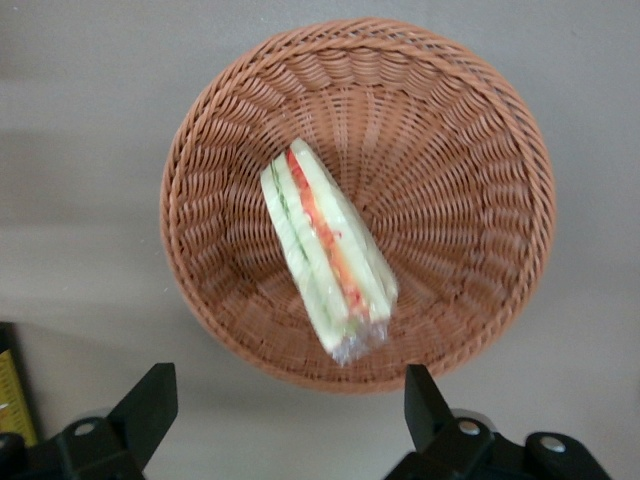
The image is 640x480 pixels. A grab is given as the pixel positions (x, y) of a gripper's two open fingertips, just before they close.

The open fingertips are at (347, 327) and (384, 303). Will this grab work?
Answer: No

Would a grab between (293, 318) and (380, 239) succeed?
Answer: Yes

